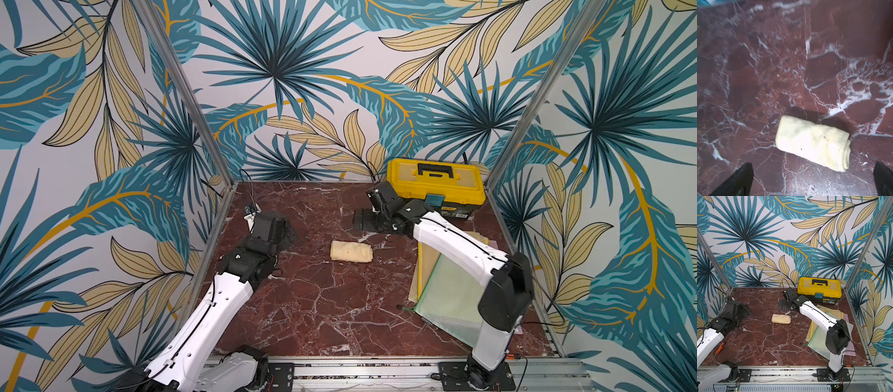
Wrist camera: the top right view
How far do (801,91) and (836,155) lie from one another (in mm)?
158

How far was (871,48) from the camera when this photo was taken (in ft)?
0.82

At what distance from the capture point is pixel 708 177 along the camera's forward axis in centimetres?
39.4

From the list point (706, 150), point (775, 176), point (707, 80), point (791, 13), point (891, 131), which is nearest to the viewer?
point (891, 131)

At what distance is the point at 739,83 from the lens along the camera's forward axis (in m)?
0.40

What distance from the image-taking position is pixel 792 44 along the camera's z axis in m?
0.34

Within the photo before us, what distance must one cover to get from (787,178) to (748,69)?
0.30m

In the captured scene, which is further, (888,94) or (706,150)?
(706,150)

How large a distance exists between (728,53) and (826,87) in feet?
1.12

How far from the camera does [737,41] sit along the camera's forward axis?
429 millimetres

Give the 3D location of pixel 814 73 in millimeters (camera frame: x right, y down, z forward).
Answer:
(50, -55, 299)

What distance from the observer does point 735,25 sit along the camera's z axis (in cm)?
44.4

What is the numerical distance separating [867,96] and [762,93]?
266 millimetres

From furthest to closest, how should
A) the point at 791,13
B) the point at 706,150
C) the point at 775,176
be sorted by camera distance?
1. the point at 706,150
2. the point at 791,13
3. the point at 775,176

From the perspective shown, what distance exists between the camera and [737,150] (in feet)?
1.20

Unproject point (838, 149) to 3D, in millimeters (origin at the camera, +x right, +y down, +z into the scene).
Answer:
(76, 82, 205)

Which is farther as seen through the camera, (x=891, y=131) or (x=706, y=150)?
(x=706, y=150)

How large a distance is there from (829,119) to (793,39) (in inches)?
8.69

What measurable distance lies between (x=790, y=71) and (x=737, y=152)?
0.25 m

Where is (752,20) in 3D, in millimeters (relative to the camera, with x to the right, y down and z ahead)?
(-129, -225, 414)

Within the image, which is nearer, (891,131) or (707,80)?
(891,131)

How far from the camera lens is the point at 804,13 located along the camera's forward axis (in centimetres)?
33.7

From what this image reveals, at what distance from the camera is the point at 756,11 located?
16.24 inches
